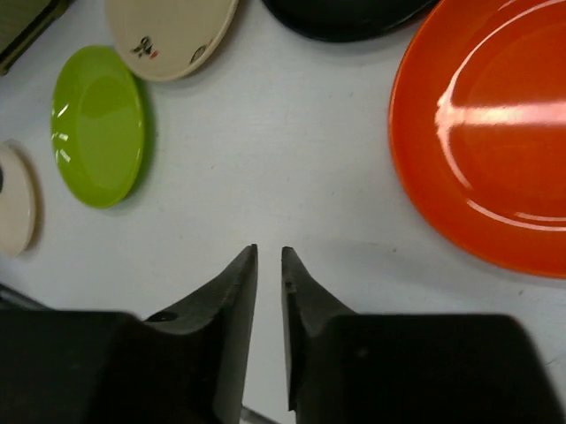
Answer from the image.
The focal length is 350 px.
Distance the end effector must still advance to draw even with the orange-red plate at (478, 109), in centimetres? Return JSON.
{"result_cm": 7.0}

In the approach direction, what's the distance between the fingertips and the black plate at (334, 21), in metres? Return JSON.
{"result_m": 0.128}

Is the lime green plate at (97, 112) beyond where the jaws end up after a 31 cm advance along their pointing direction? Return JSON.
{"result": false}

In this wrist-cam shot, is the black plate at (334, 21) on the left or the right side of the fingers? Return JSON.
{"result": "right"}

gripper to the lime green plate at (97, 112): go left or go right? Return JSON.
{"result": "left"}

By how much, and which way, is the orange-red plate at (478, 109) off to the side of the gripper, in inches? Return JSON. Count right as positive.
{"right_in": 4.1}

